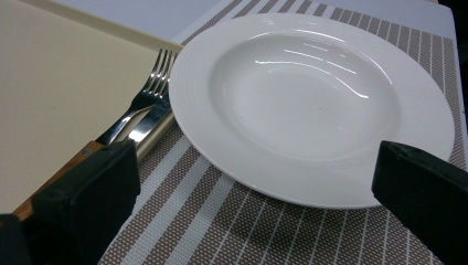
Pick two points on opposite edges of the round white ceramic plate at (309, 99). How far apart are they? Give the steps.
Real span ~ 19.8 cm
Opposite edges: (172, 71), (450, 151)
Span in the image = sqrt((450 - 172)**2 + (151 - 71)**2) = 289 px
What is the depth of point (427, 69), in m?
0.265
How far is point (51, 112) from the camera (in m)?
0.202
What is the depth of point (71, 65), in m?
0.239
